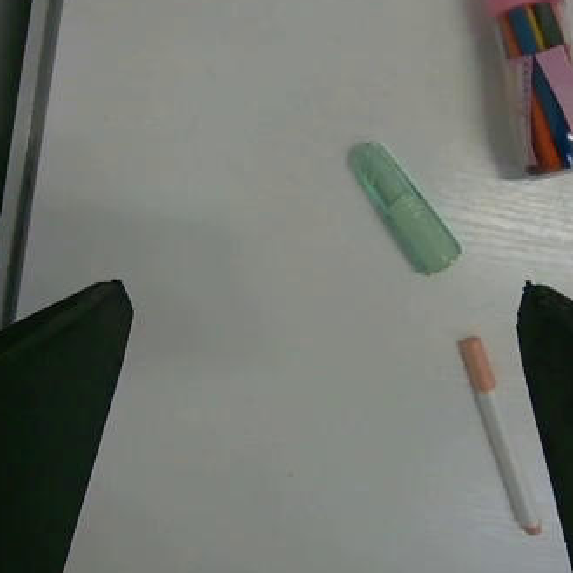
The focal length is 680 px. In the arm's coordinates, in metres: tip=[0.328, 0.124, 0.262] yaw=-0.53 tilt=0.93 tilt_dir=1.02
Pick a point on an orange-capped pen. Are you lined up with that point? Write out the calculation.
Orange-capped pen: pixel (498, 431)
Spot straight below the gripper: (321, 268)
Gap right in the image ~ 0.105 m
Gap up in the image ~ -0.097 m
Image right, in the arm's axes = (cos(yaw), sin(yaw)) = (cos(-0.53), sin(-0.53)) = (0.863, -0.506)
Image up, in the arm's axes = (-sin(yaw), cos(yaw)) = (0.506, 0.863)
Move = gap right * image right + gap up * image up = 0.105 * (0.863, -0.506) + (-0.097) * (0.506, 0.863) = (0.042, -0.137) m
Target = tip + move = (0.328, 0.124) + (0.042, -0.137) = (0.370, -0.013) m
Length of the move = sqrt(0.042**2 + (-0.137)**2) = 0.143 m
Lined up (within 0.02 m)? 0.143 >= 0.02, so no
